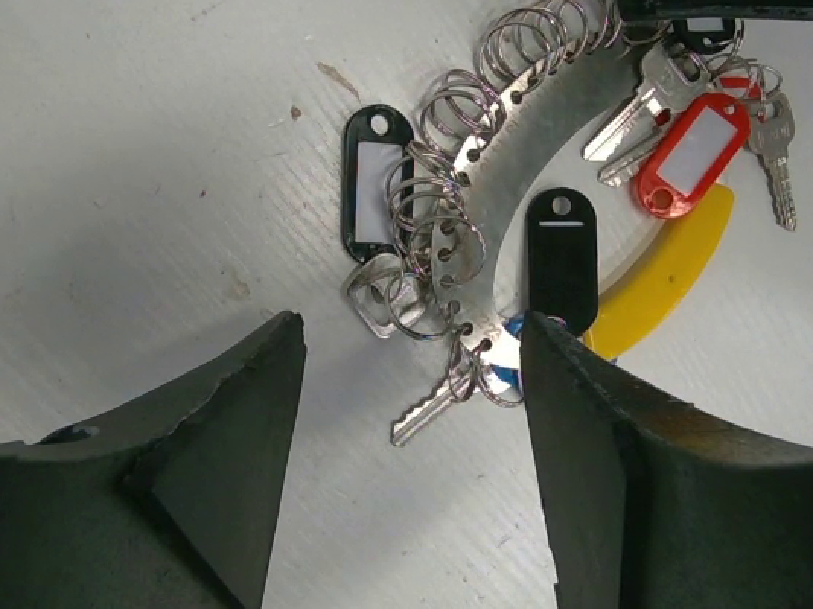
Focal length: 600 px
Does the black tag seen at (561, 220) lie closer than 5 in to the tips of the claw?
(1) No
(2) Yes
-> (2) Yes
Tell me the distance from the viewpoint to the red-tagged key seen at (704, 140).
(1) 1.9 in
(2) 3.9 in
(3) 8.1 in
(4) 16.7 in
-> (3) 8.1 in
Am I to the right of the red-tagged key seen at (704, 140), meaning I should slide left?
(1) No
(2) Yes
-> (1) No
